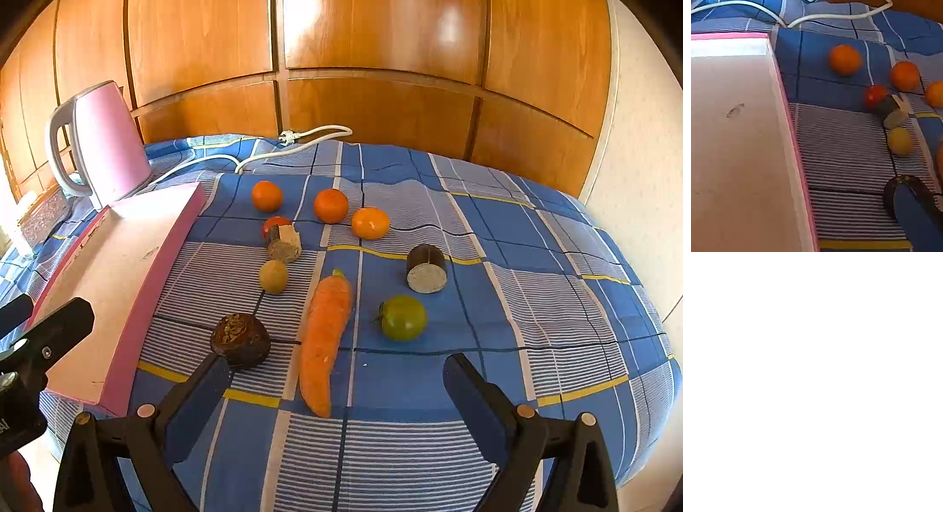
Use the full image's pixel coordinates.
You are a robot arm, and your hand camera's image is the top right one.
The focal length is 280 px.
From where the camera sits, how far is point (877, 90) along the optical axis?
293mm

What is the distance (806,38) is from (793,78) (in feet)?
0.254

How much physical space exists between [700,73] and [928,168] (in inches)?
10.46

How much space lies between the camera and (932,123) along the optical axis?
11.96 inches

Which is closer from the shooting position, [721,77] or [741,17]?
[721,77]

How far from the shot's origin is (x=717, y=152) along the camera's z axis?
0.721ft

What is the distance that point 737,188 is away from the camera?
20.0 centimetres

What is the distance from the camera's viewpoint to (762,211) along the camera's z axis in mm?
191

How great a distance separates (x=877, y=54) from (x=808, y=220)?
11.27 inches

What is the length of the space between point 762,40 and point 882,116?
16.7cm

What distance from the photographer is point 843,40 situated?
39.0cm

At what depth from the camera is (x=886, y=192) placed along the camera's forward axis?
21.8 cm

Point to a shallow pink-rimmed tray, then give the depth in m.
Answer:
(722, 168), 0.210 m

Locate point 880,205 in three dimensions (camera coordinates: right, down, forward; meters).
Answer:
(0.053, 0.065, 0.214)

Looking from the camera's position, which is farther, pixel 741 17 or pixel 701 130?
pixel 741 17

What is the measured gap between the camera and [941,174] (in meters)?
0.240

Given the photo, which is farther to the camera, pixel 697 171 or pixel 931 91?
pixel 931 91

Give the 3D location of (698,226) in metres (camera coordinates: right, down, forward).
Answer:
(-0.080, 0.072, 0.171)
